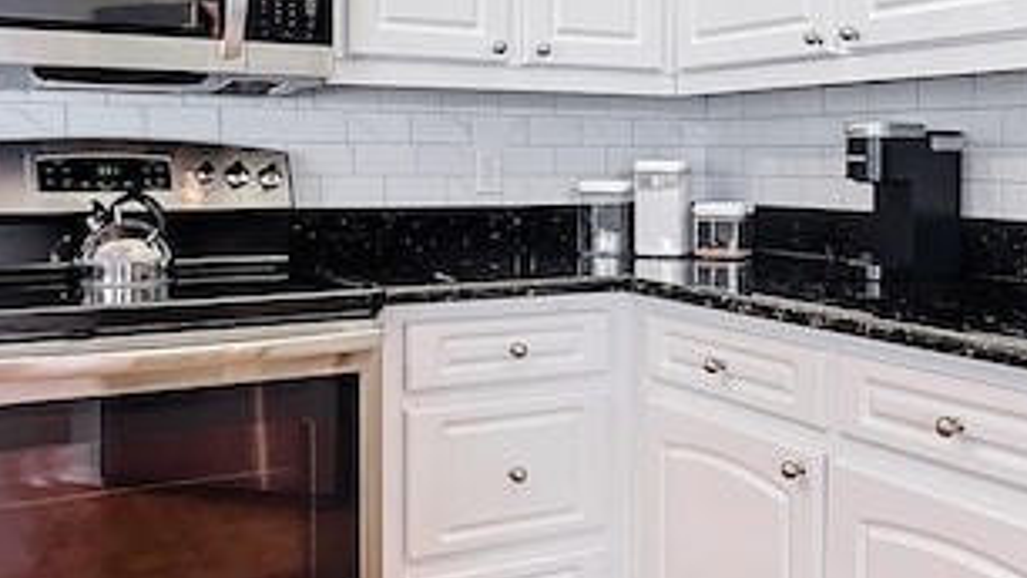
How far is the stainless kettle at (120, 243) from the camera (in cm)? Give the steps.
Edge pixels: (129, 188), (129, 286)
True size: about 18.9 cm
Size in pixels = 286 - 188 = 98 px
Focal length: about 1220 px
Distance from the camera = focal length * true size / size in pixels = 1220 * 18.9 / 98 = 235.3 cm
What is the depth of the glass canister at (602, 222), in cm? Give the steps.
Edge pixels: (604, 179), (610, 278)
True size: about 24.5 cm
Size in pixels = sqrt((610 - 604)^2 + (278 - 179)^2) = 99 px
Distance from the camera = focal length * true size / size in pixels = 1220 * 24.5 / 99 = 301.9 cm
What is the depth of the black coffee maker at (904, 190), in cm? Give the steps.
Edge pixels: (904, 121), (904, 280)
True size: about 32.1 cm
Size in pixels = 280 - 121 = 159 px
Distance from the camera = focal length * true size / size in pixels = 1220 * 32.1 / 159 = 246.3 cm
